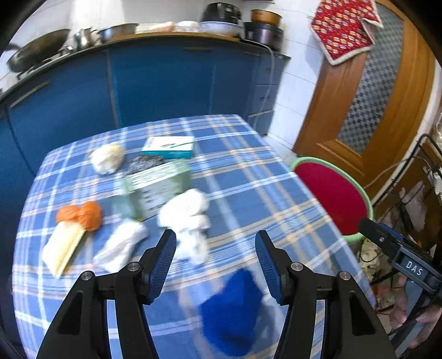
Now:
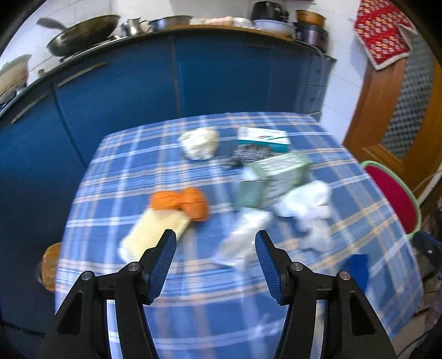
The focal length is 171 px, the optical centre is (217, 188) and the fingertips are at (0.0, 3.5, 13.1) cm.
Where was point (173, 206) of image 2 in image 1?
[71, 218]
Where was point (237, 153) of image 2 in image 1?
[132, 166]
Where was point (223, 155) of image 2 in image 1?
[128, 167]
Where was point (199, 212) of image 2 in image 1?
[87, 223]
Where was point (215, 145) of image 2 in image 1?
[119, 159]
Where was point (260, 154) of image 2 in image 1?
[149, 165]
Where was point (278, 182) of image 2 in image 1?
[152, 194]
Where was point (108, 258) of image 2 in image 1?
[40, 262]
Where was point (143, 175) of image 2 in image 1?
[66, 191]
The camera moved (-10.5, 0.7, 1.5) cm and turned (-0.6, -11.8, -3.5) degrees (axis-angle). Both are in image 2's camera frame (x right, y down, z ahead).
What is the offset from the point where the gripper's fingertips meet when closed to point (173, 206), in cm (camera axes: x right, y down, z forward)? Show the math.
Match in image 1: (71, 218)
Lens distortion: too large to triangulate
Estimated depth ≈ 17.7 cm
Right of the camera ≈ -4.7 cm
Down from the camera ≈ 1.9 cm
From the fingertips = (right, down, depth) - fingertips = (-4.7, 1.9, 17.7) - (0.0, 3.5, 13.1) = (-4.7, -1.6, 4.6) cm
Between the fingers? no
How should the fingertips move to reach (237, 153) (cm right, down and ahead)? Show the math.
Match in image 1: (132, 166)
Lens distortion: too large to triangulate
Estimated depth ≈ 23.9 cm
Right of the camera ≈ 2.9 cm
Down from the camera ≈ -5.0 cm
From the fingertips = (right, down, depth) - fingertips = (2.9, -5.0, 23.9) - (0.0, 3.5, 13.1) = (2.9, -8.5, 10.8) cm
Between the fingers? no
